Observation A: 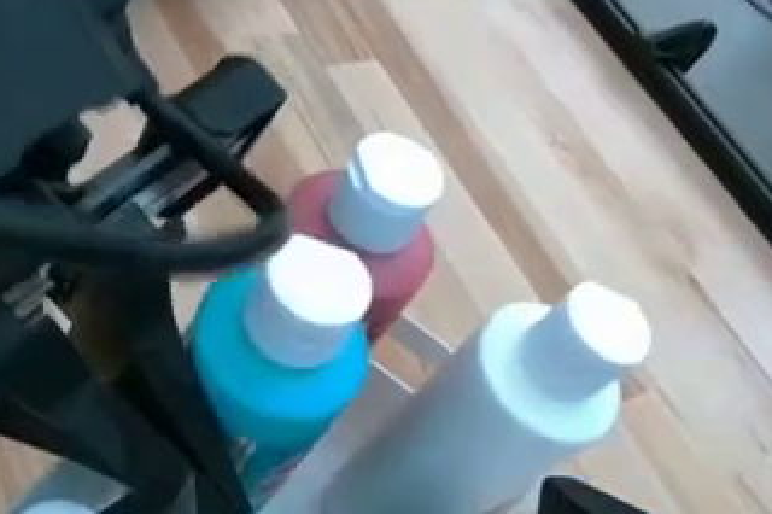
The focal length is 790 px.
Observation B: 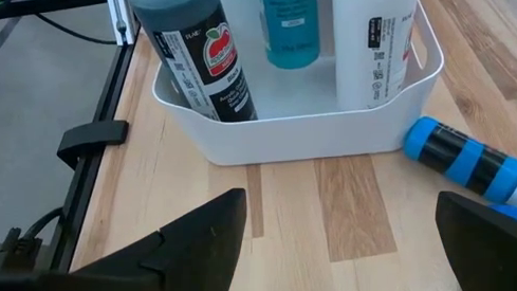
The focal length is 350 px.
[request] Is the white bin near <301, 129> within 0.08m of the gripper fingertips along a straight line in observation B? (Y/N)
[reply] N
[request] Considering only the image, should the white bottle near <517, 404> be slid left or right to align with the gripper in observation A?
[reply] left
